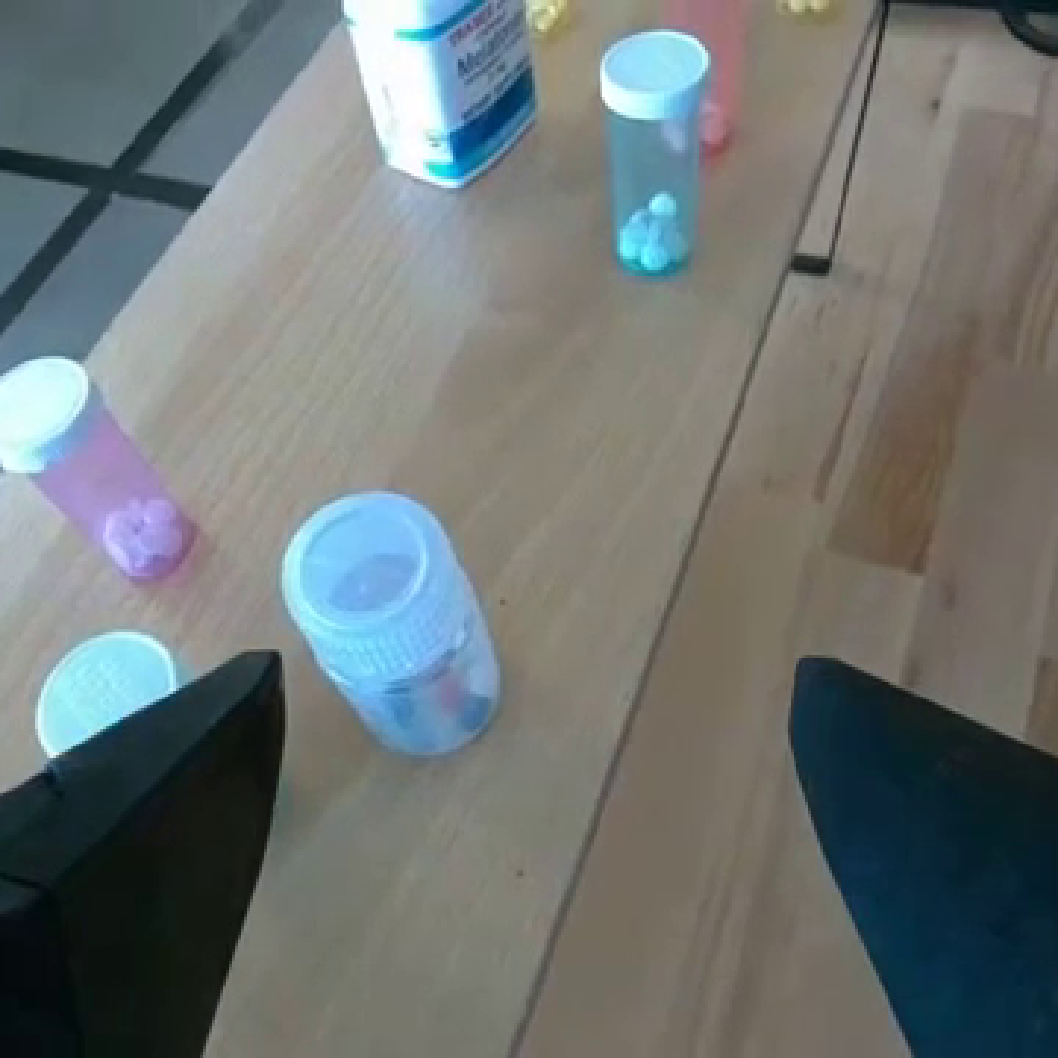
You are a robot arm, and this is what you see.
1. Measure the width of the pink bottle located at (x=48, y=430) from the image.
About 2.2 centimetres
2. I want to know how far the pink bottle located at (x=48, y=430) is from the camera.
About 20.0 centimetres
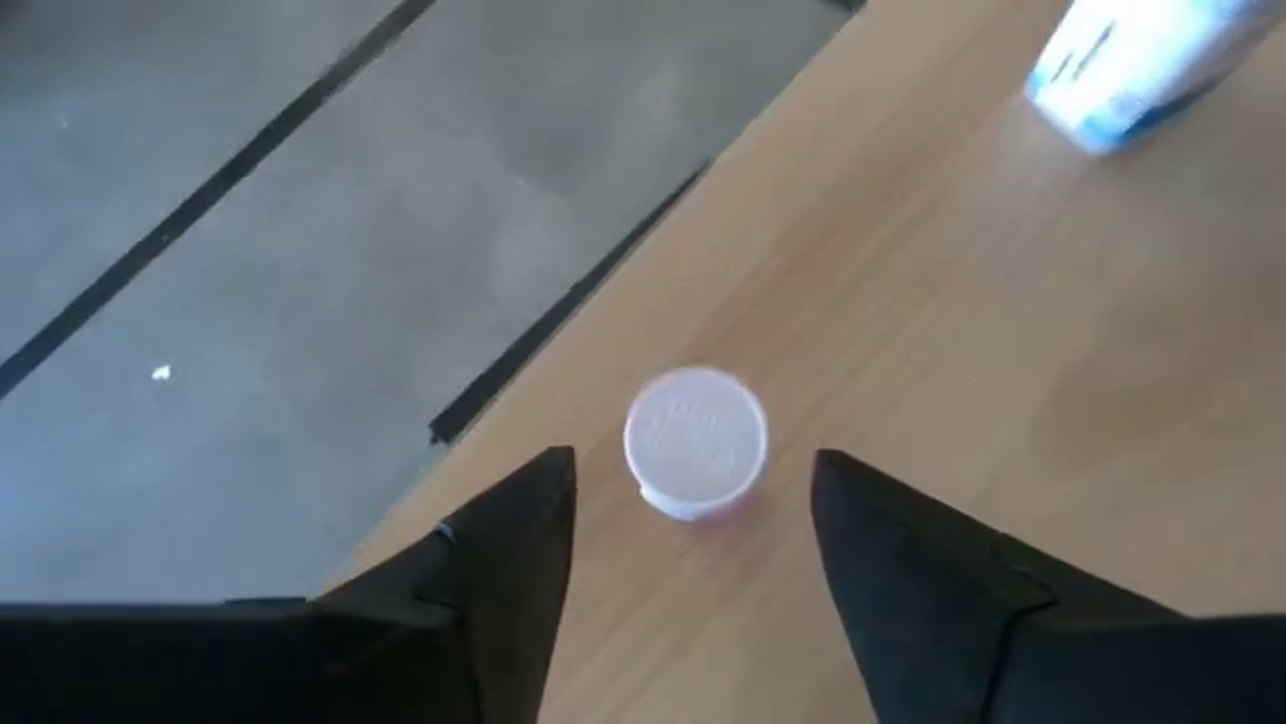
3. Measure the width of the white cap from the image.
About 2.5 centimetres
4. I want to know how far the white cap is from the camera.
About 11.9 centimetres
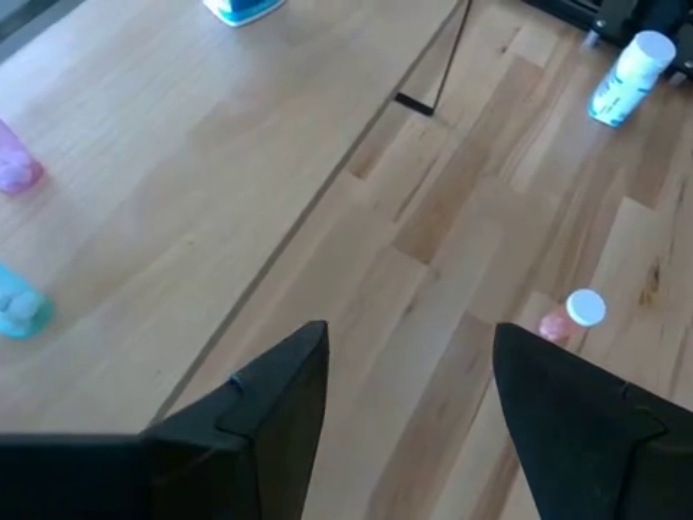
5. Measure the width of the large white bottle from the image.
About 4.1 centimetres
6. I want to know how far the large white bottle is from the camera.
About 42.4 centimetres
